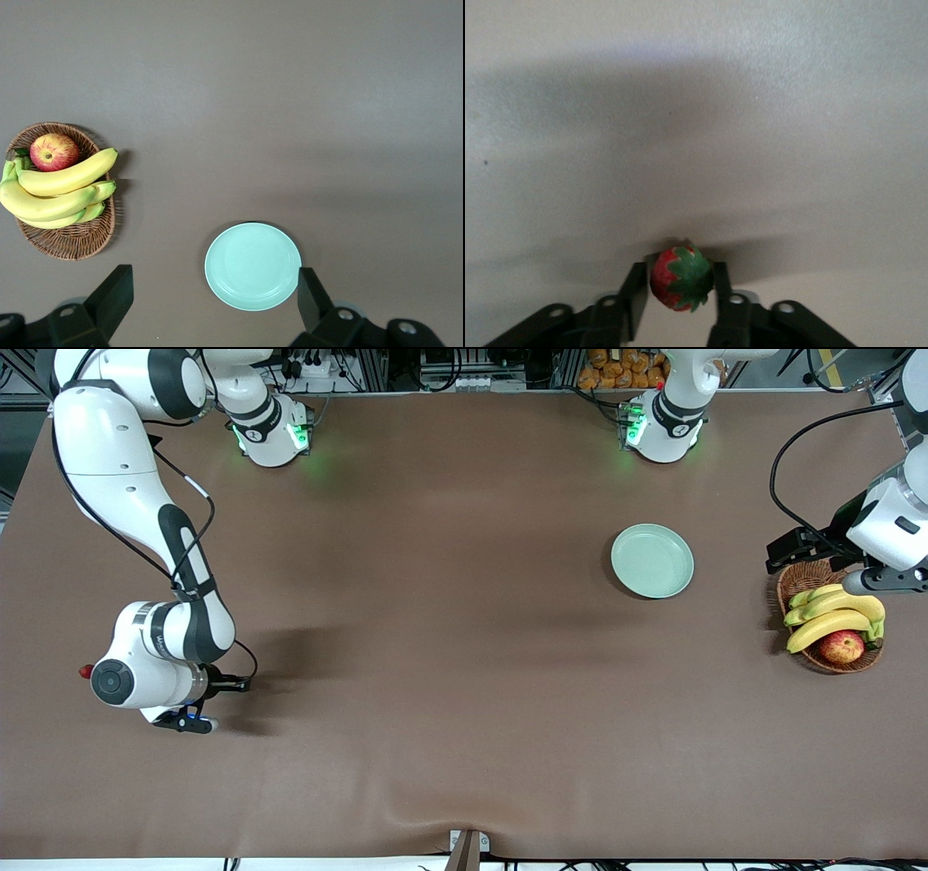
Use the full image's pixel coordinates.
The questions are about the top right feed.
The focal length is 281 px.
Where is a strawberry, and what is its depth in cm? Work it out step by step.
Location: (679, 278)
Edges: (658, 254), (705, 301)
Size in pixels = sqrt((705 - 658)^2 + (301 - 254)^2) = 66 px
True size: about 3.4 cm
Distance from the camera = focal length * true size / size in pixels = 281 * 3.4 / 66 = 14.5 cm
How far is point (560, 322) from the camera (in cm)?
10.3
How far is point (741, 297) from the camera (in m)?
0.117
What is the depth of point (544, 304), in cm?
16.4
